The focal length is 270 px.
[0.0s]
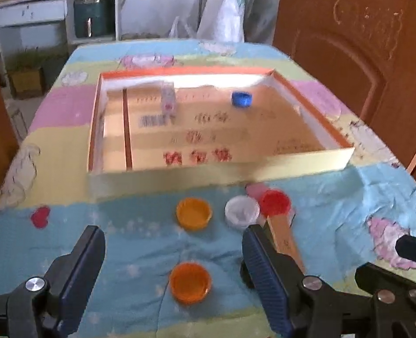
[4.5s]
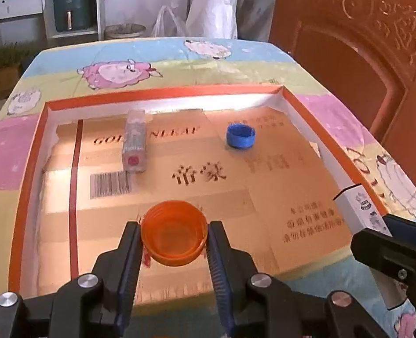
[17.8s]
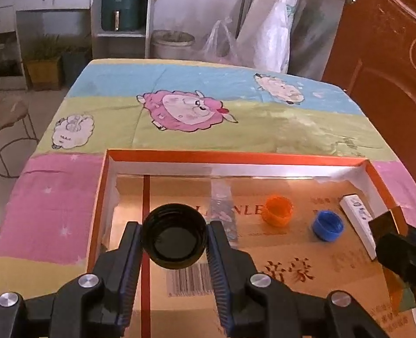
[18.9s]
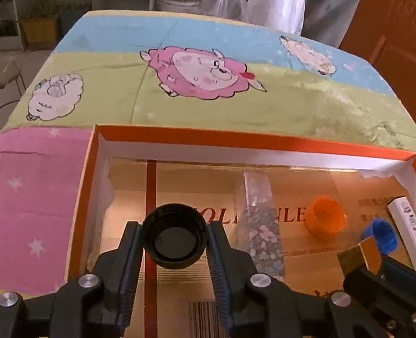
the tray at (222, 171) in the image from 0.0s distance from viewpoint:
25.6 cm.
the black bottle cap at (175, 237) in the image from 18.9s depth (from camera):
12.3 cm.
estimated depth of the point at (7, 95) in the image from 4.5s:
138.0 cm.
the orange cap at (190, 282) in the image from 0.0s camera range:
18.6 cm.
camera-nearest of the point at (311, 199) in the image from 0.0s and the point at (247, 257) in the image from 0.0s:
The point at (247, 257) in the image from 0.0s.
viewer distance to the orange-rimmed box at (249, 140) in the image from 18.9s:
18.0 cm.
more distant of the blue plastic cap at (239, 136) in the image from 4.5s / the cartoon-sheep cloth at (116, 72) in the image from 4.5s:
The cartoon-sheep cloth.
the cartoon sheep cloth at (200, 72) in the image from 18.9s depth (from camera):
27.4 cm.
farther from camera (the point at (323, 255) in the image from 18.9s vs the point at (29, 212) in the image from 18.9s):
The point at (323, 255) in the image from 18.9s.
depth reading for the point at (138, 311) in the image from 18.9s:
11.9 cm.
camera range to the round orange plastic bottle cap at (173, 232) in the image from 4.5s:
12.0 cm.
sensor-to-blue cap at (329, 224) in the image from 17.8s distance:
23.6 cm.
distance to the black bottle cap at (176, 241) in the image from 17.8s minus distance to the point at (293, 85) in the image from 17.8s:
-36.8 cm.
